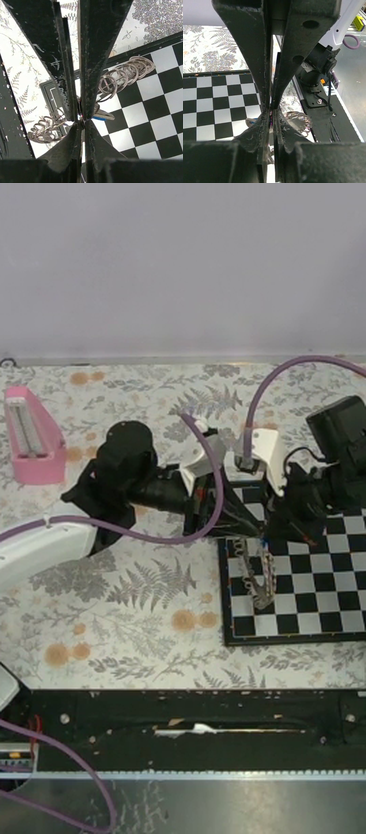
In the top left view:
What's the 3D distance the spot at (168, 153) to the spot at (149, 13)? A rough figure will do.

241 millimeters.

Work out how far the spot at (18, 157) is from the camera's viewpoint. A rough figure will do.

386 millimeters.

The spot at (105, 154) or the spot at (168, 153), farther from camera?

The spot at (168, 153).

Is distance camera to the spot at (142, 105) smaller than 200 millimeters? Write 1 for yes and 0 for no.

0

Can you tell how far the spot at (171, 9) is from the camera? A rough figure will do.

345 millimeters.

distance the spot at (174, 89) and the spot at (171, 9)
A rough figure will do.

134 millimeters.

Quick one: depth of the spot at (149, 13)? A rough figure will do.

349 millimeters.

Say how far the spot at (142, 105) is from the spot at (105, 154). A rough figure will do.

269 millimeters.

